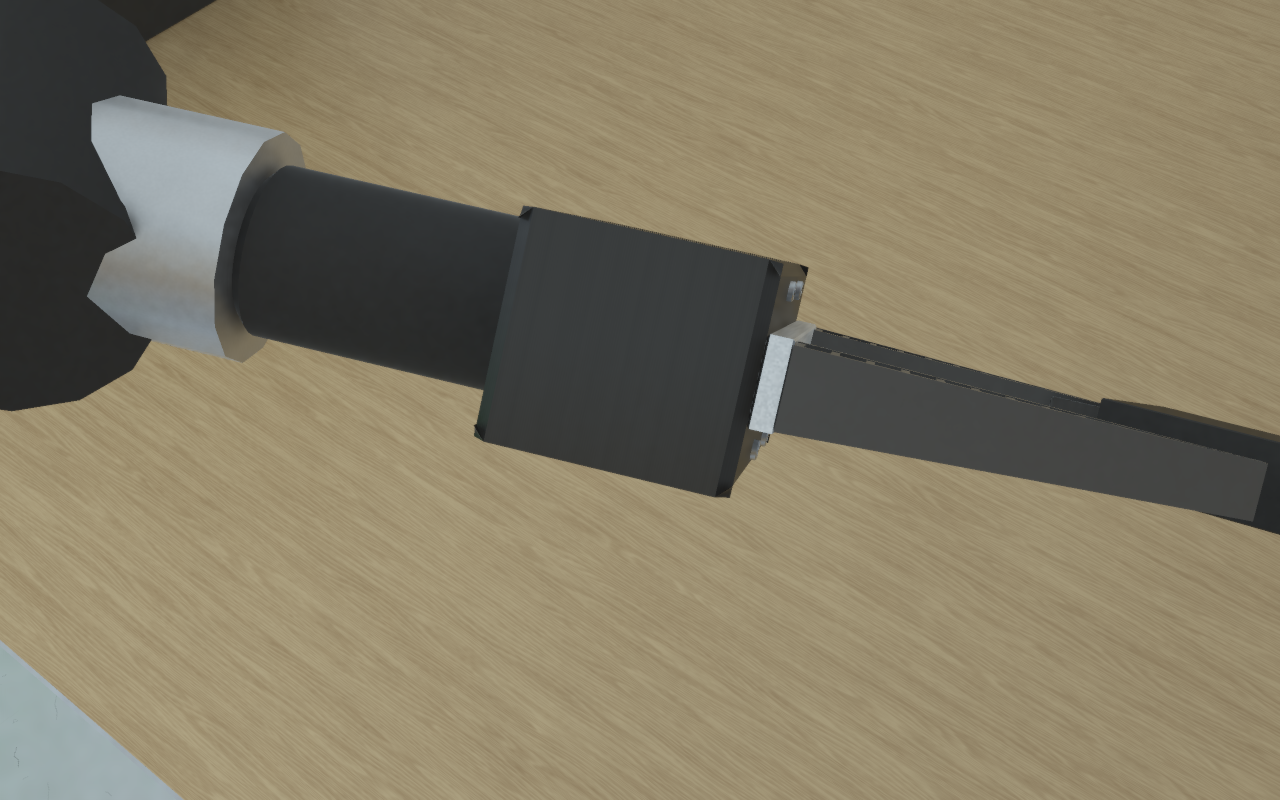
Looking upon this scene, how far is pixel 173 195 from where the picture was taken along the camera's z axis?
41.7 centimetres

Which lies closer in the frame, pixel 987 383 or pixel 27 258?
pixel 27 258

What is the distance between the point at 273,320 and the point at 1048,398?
203 mm

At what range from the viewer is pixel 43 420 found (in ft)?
6.489

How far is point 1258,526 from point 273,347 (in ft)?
5.726

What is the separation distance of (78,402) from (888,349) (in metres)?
1.689

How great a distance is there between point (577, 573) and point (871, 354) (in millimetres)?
1335

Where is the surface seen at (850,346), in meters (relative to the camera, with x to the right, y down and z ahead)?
(0.057, -0.014, 0.467)

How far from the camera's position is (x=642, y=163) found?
225.2 centimetres

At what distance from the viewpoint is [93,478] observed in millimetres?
1911

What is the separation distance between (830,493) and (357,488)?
0.511 metres

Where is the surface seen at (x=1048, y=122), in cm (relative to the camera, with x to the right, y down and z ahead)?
(53.6, -36.4, 226.9)

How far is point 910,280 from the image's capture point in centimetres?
206.8

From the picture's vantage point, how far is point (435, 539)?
5.983ft

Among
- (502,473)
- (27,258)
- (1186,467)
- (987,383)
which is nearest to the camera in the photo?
(1186,467)

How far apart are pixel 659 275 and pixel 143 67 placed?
0.600 feet

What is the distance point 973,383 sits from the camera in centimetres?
46.3

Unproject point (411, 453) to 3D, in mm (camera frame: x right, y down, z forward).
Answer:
(-253, 59, 1912)

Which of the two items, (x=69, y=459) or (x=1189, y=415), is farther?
(x=69, y=459)

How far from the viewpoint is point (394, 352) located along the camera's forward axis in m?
0.426

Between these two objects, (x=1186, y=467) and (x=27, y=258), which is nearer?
(x=1186, y=467)

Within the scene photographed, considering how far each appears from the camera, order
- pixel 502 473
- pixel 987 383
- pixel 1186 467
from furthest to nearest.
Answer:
pixel 502 473 > pixel 987 383 > pixel 1186 467

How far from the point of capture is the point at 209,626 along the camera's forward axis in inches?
69.23
